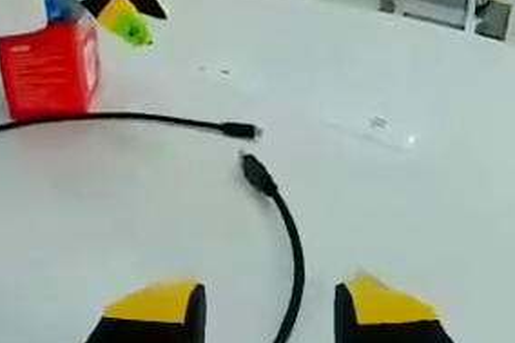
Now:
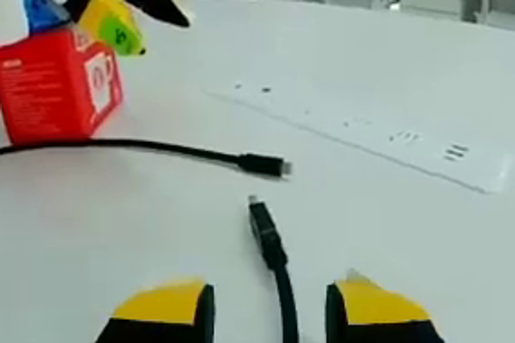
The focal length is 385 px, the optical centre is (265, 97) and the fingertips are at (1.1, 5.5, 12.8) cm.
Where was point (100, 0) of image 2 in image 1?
[119, 1]
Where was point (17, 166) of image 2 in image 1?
[19, 141]
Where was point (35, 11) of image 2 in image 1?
[49, 4]
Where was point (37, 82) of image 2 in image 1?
[42, 66]
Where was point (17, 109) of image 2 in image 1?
[21, 89]
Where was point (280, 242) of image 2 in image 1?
[270, 178]
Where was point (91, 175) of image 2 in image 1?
[90, 147]
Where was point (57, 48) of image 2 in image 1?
[66, 37]
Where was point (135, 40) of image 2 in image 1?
[145, 34]
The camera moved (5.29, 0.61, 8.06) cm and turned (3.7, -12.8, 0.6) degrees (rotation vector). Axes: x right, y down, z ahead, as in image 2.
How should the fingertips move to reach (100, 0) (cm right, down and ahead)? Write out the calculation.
Same point in image 1: (119, 1)
Lens distortion: large, but it has little effect on this depth
Without the rotation = (119, 1) rotated by (-3.7, 12.8, -0.6) degrees = (212, 33)
Parallax in x = 212 - 100 = 112 px
Pixels from centre = 212 - 265 = -53 px
Depth = (focal length × move right - pixels from centre × move ahead) / parallax = (385 × 5.29 - (-53) × 8.06) / 112 = (2036.65 - (-427.18)) / 112 = 2463.83 / 112 = 22.0 cm
Right of the camera ≈ -10.4 cm
Down from the camera ≈ -6.1 cm
Offset = (right, down, depth) - fingertips = (-10.4, -6.1, 22.0) - (1.1, 5.5, 12.8) = (-11.5, -11.6, 9.2) cm
Is that point where the fingertips would close? no
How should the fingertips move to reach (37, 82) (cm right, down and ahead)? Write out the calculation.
Same point in image 1: (42, 66)
Lens distortion: large, but it has little effect on this depth
Without the rotation = (42, 66) rotated by (-3.7, 12.8, -0.6) degrees = (146, 94)
Parallax in x = 146 - 37 = 109 px
Pixels from centre = 146 - 265 = -119 px
Depth = (focal length × move right - pixels from centre × move ahead) / parallax = (385 × 5.29 - (-119) × 8.06) / 109 = (2036.65 - (-959.14)) / 109 = 2995.79 / 109 = 27.5 cm
Right of the camera ≈ -18.7 cm
Down from the camera ≈ -1.2 cm
Offset = (right, down, depth) - fingertips = (-18.7, -1.2, 27.5) - (1.1, 5.5, 12.8) = (-19.8, -6.7, 14.7) cm
Is that point where the fingertips would close? no
